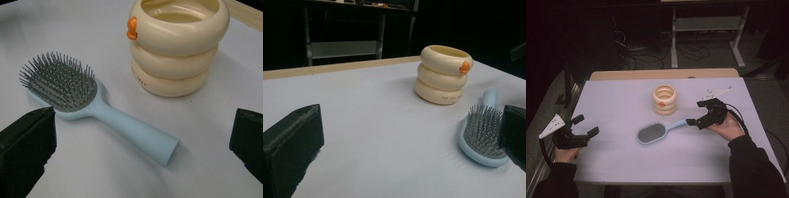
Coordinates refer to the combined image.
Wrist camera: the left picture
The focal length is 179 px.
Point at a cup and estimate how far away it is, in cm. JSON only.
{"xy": [174, 45], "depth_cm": 16.7}
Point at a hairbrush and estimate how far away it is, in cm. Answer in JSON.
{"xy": [90, 107], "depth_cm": 21.1}
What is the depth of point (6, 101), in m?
0.254
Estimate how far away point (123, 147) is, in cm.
19.9
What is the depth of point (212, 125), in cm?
20.6
